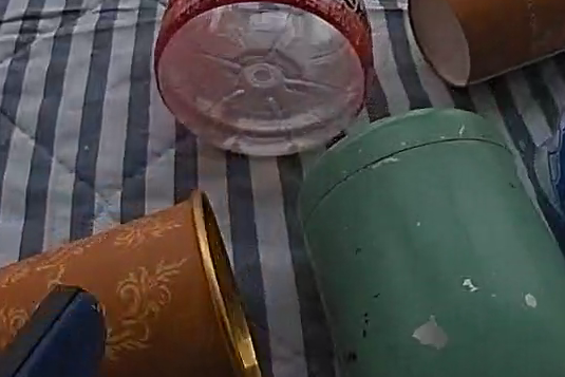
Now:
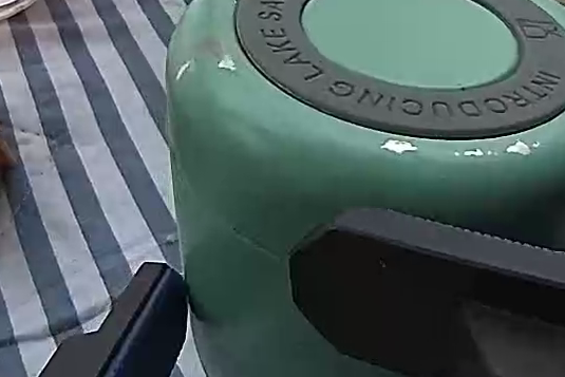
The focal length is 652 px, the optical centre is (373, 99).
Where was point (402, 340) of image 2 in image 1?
moved
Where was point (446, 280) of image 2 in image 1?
moved
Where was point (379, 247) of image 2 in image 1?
moved
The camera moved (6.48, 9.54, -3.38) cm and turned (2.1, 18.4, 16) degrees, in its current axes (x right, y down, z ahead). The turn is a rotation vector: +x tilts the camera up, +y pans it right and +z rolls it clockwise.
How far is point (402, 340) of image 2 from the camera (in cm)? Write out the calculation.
Same point in image 1: it moved, so can't triangulate
Estimated depth ≈ 6.8 cm
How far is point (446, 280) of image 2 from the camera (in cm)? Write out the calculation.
Same point in image 1: it moved, so can't triangulate
Estimated depth ≈ 6.2 cm
